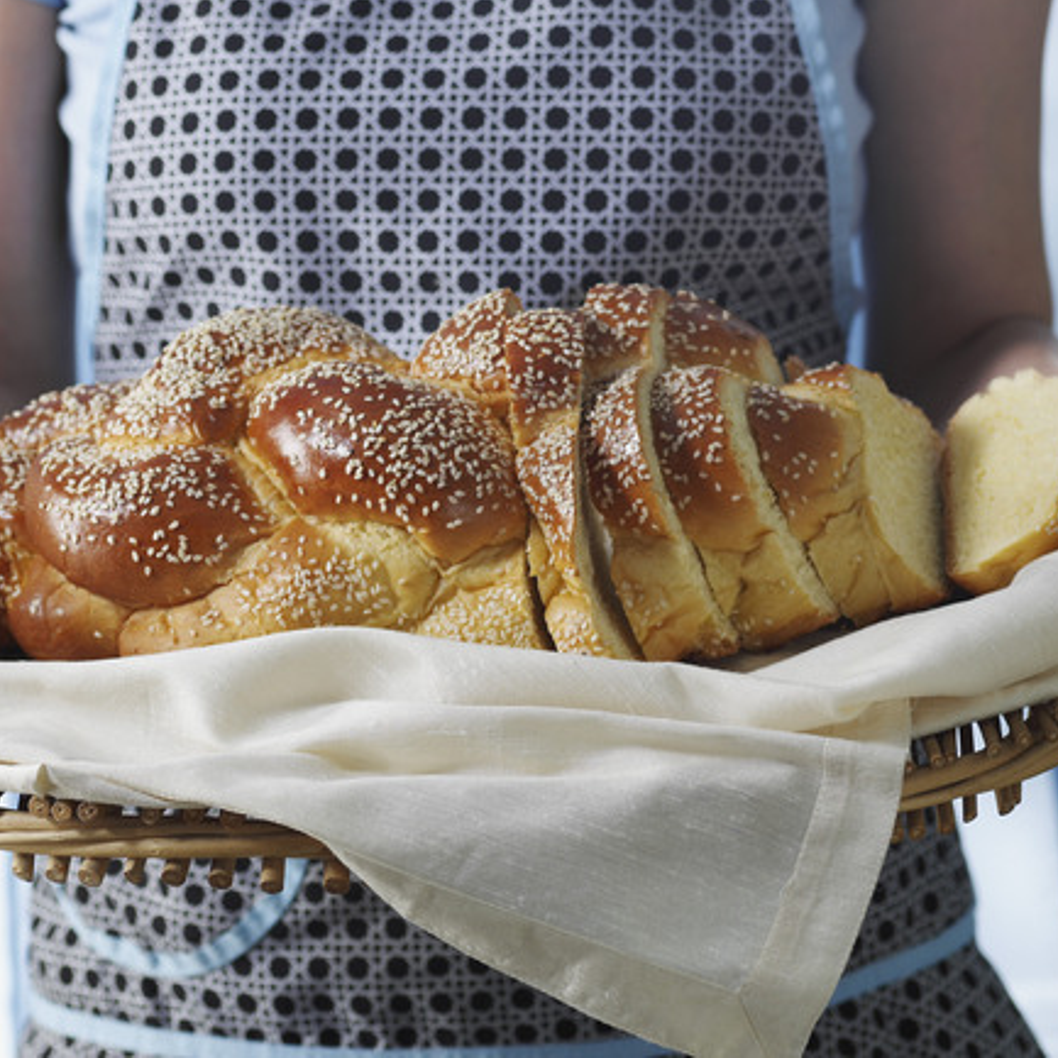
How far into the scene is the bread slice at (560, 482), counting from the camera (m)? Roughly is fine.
~0.74m
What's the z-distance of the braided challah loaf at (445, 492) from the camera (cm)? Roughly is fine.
~75cm
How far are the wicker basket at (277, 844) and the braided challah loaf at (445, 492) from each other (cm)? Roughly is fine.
~14cm
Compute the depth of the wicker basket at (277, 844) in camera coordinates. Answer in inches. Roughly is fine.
~26in
